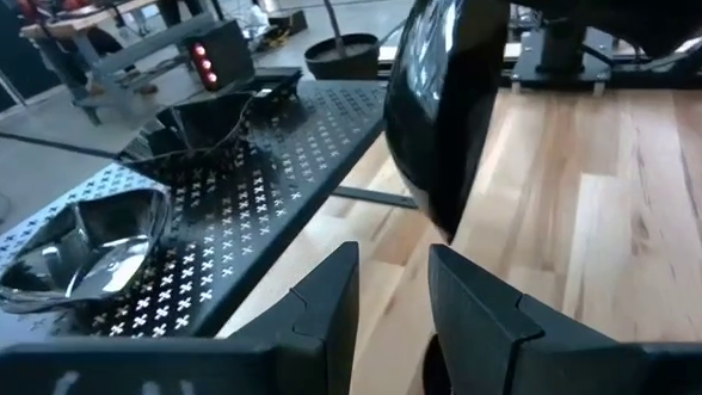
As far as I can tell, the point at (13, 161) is 123 inches from the camera.
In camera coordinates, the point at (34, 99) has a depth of 164 inches.
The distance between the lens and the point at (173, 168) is 11 inches.
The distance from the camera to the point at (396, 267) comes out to 14 inches.
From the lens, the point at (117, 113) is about 140 inches away.
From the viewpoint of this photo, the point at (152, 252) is 9 inches away.
